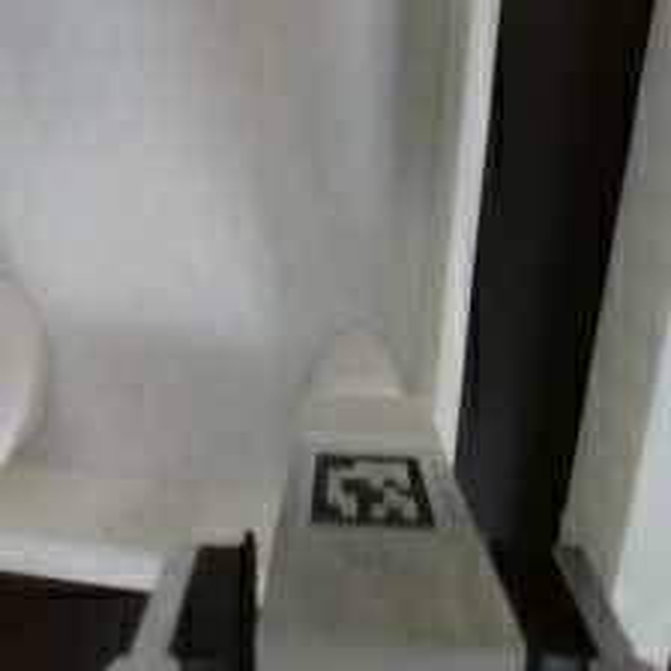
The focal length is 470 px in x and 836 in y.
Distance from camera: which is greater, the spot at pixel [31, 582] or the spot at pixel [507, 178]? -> The spot at pixel [31, 582]
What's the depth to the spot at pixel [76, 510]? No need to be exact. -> Around 0.15 m
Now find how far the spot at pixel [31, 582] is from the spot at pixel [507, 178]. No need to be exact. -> Around 0.18 m
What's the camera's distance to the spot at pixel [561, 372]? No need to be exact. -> Around 0.16 m
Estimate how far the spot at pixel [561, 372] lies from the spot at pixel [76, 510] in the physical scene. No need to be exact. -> Around 0.16 m
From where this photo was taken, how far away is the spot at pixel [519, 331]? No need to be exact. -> Around 0.15 m
